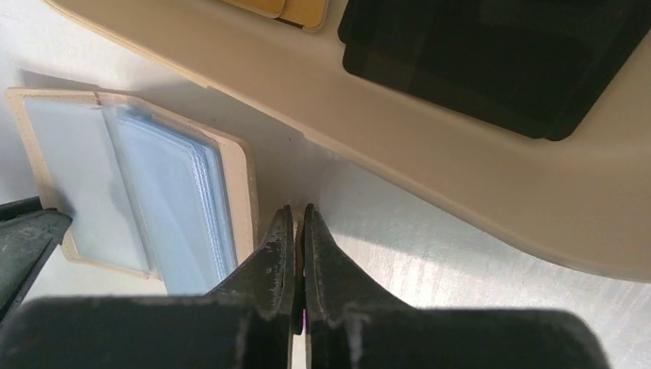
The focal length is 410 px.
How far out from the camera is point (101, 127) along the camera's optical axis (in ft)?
0.55

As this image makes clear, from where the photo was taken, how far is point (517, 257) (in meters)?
0.12

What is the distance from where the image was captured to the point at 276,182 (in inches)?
5.83

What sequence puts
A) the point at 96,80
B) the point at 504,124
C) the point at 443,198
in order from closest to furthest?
the point at 443,198 → the point at 504,124 → the point at 96,80

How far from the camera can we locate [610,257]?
0.234 ft

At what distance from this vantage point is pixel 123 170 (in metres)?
0.18

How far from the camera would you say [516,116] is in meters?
0.10

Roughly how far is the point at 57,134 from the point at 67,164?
0.02 meters

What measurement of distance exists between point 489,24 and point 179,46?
73 millimetres

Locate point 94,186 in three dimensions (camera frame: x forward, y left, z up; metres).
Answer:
(0.192, 0.113, -0.001)

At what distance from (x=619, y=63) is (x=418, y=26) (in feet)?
0.14

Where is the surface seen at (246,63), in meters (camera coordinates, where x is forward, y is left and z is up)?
(0.099, 0.020, 0.030)

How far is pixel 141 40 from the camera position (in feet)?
0.30

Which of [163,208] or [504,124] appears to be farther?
[163,208]

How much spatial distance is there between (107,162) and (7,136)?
9.4 centimetres

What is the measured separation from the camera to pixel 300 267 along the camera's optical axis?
0.10m

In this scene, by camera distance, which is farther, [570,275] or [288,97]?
[570,275]

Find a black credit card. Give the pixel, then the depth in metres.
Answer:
(515, 20), 0.089 metres
